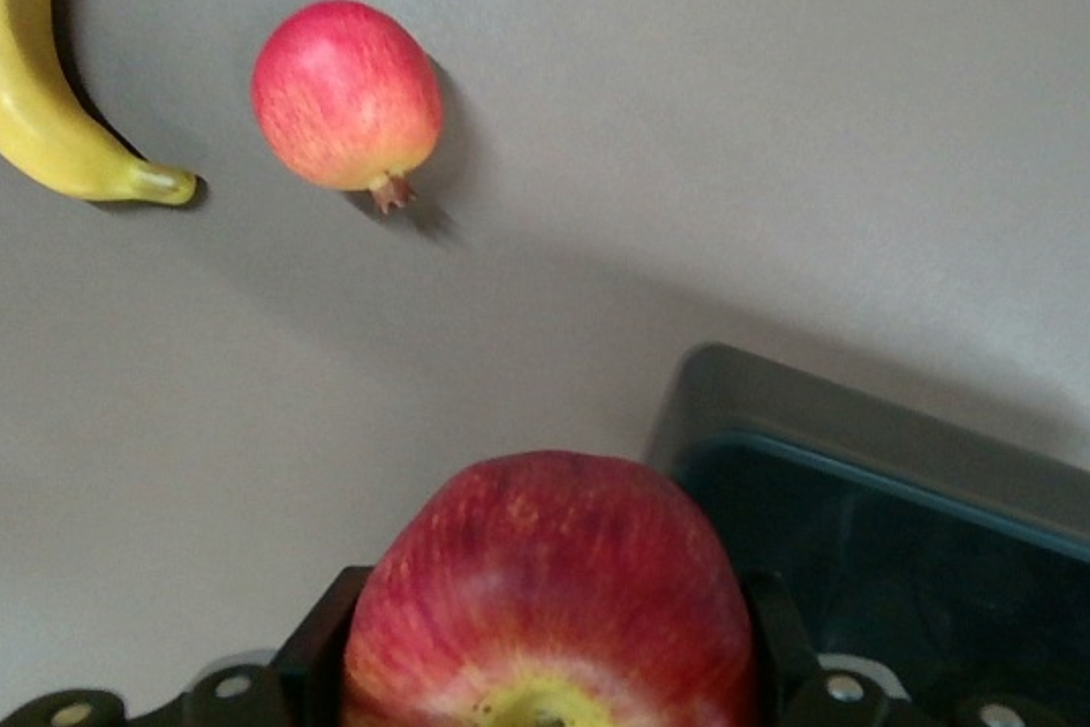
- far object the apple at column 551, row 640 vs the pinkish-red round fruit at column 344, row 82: the pinkish-red round fruit
